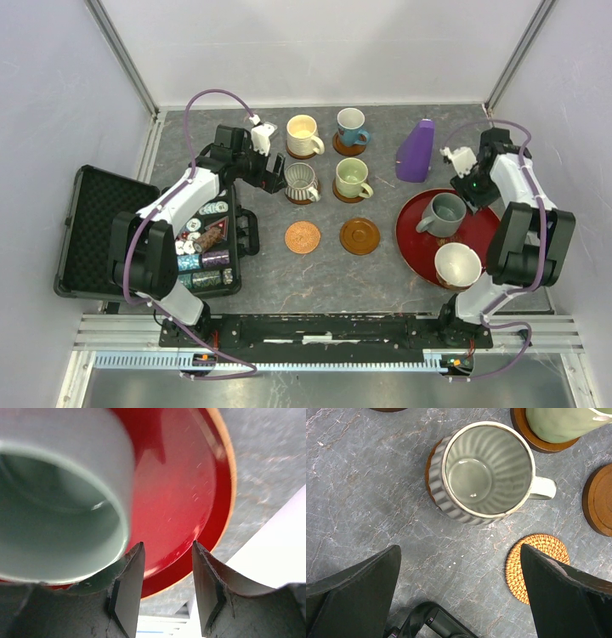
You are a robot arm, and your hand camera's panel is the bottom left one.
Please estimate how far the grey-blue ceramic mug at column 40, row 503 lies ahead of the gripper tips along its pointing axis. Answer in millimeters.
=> 41 millimeters
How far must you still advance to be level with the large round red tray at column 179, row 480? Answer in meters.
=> 0.079 meters
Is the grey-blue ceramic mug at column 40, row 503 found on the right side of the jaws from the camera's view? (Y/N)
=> N
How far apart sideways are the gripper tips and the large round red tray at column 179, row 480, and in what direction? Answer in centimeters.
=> 1.0 centimeters right
